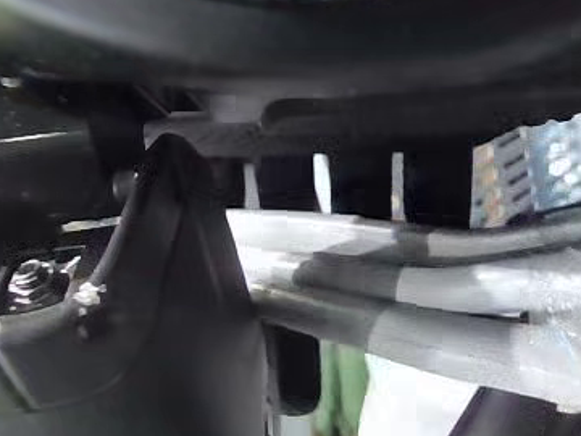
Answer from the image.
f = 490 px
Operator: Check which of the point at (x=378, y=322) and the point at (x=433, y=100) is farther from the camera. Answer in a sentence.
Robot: Of the point at (x=378, y=322) and the point at (x=433, y=100), the more remote from the camera is the point at (x=378, y=322).
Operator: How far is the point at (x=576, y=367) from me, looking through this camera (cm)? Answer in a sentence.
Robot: The range from the camera to the point at (x=576, y=367) is 7.7 centimetres.
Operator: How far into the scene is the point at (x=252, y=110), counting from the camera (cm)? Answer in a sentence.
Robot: The distance between the lens and the point at (x=252, y=110) is 7.1 centimetres.
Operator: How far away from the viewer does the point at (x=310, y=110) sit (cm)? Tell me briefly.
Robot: The depth at the point at (x=310, y=110) is 6.8 centimetres.
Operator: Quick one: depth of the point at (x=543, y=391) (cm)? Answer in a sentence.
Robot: The distance between the camera and the point at (x=543, y=391) comes out to 7.8 centimetres.
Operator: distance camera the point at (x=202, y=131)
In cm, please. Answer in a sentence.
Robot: The point at (x=202, y=131) has a depth from the camera of 8.6 centimetres.
